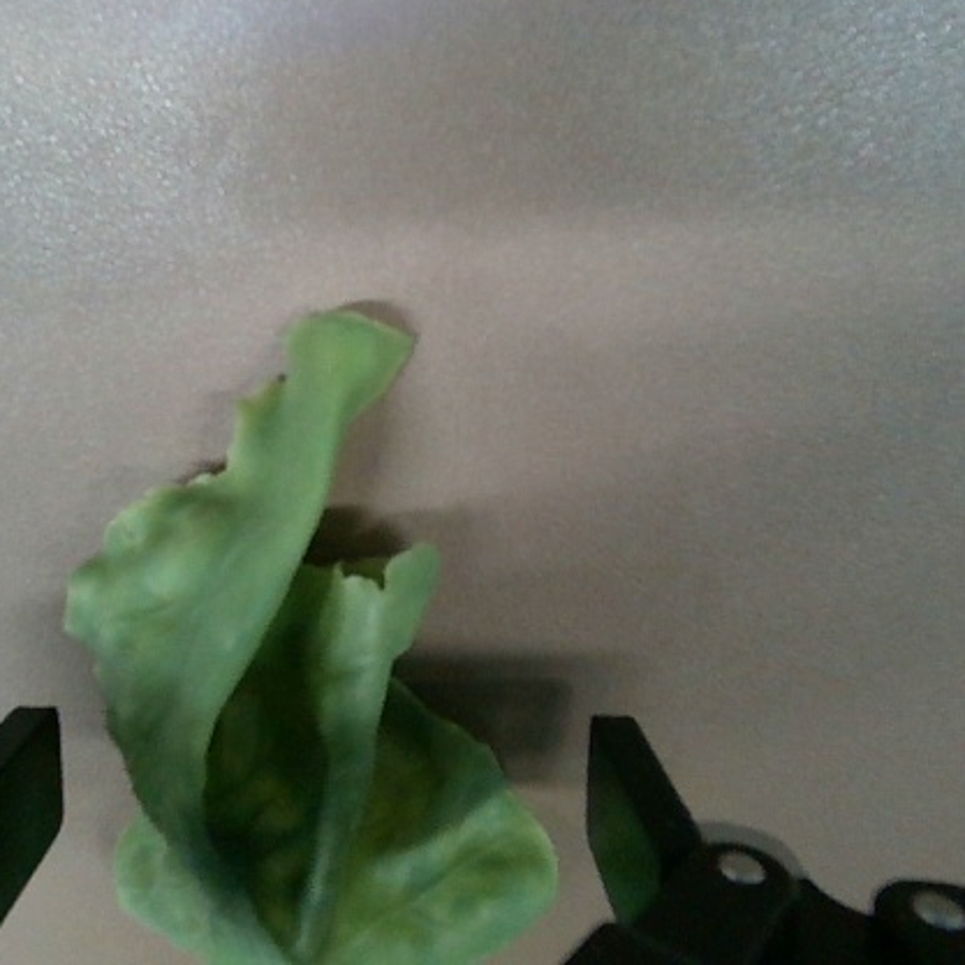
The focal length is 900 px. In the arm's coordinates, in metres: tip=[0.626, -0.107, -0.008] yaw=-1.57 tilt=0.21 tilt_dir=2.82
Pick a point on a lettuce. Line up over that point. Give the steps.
Lettuce: at (295, 713)
Going straight down, the gripper lands at: (325, 758)
Gap right in the picture ≈ 0.001 m
Gap up in the picture ≈ 0.031 m
Picture right, in the arm's axes = (cos(yaw), sin(yaw)) = (cos(-1.57), sin(-1.57)) = (0.001, -1.000)
Picture up, in the arm's axes = (-sin(yaw), cos(yaw)) = (1.000, 0.001)
Move = gap right × picture right + gap up × picture up = 0.001 × (0.001, -1.000) + 0.031 × (1.000, 0.001) = (0.031, -0.001) m
New position = tip + move = (0.626, -0.107) + (0.031, -0.001) = (0.657, -0.108) m
Distance to move = √(0.031² + (-0.001)²) = 0.031 m
Lined up before moving (within 0.02 m)? 0.031 ≥ 0.02, so no
